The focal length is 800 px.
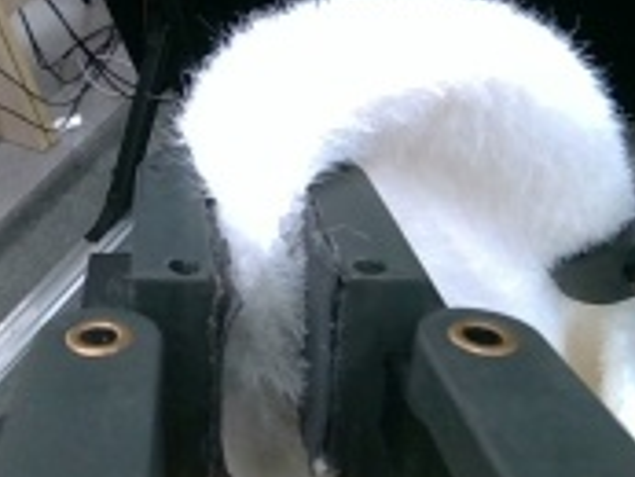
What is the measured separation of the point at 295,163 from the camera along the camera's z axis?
0.365 ft

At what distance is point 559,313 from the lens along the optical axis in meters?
0.228

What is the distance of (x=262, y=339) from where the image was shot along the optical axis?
0.099 meters

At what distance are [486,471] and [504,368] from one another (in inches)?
0.46

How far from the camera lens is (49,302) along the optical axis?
139.4 centimetres

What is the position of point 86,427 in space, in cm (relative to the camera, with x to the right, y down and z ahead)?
(-1.8, 1.4, 5.9)

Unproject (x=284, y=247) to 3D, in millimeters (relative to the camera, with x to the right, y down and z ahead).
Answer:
(-4, 1, 99)

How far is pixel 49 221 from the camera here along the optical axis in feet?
5.051

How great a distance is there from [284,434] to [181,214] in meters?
0.031

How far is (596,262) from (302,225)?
143 millimetres

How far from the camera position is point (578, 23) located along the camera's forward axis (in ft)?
4.301

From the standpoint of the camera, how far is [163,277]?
0.259ft

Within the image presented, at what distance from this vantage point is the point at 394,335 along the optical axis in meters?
0.083

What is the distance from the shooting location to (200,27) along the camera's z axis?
1.461m

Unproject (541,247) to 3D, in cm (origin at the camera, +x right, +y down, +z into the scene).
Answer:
(5.4, 0.2, 21.3)
